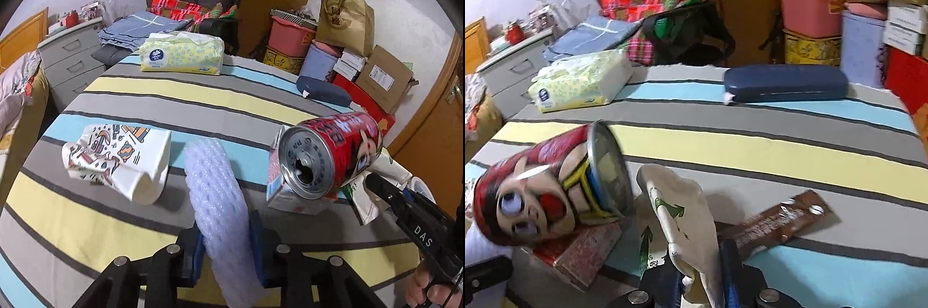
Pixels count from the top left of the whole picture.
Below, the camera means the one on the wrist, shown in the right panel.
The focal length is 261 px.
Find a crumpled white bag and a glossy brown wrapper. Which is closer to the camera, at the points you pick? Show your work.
Crumpled white bag: pixel (683, 217), depth ≈ 10.7 cm
Glossy brown wrapper: pixel (782, 217), depth ≈ 15.2 cm
Comparison: 10.7 < 15.2
Answer: crumpled white bag
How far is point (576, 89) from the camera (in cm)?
29.7
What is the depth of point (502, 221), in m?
0.10
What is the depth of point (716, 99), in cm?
28.2
